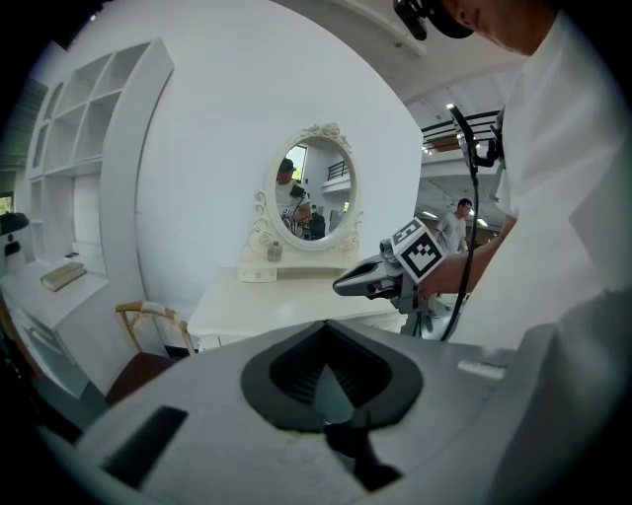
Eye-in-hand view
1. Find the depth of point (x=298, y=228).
about 74.5 centimeters
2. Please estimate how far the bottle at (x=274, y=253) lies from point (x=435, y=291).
about 60.9 centimeters
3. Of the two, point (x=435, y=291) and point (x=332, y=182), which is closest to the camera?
point (x=435, y=291)
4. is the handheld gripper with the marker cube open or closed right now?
looks closed
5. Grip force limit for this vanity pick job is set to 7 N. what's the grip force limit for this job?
The grip force limit is 7 N.
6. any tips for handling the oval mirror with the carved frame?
Hold it gently by solid parts of the frame and avoid pressing on the glass or the carved trim.
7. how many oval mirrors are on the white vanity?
just one
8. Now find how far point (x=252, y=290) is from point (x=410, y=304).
about 53.3 centimeters
